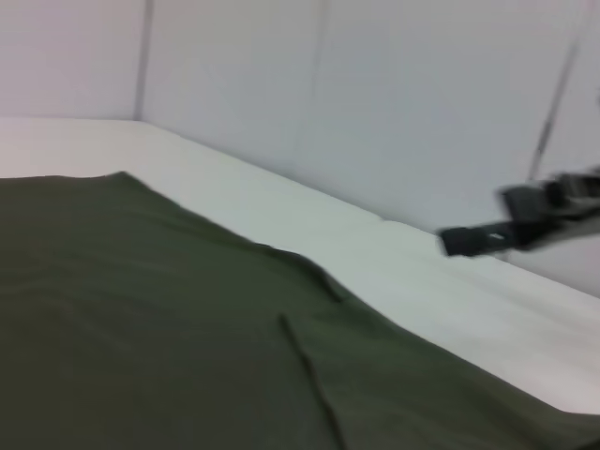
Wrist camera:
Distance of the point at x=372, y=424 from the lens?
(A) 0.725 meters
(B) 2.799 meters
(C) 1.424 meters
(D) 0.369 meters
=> D
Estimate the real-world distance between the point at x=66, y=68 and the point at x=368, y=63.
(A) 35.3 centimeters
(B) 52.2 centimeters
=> B
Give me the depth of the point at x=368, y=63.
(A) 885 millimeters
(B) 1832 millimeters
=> A
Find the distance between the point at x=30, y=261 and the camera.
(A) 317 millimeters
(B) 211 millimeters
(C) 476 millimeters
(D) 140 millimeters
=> C
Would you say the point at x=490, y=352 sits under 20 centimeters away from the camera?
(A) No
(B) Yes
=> A
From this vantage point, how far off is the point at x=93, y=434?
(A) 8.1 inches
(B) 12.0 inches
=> B
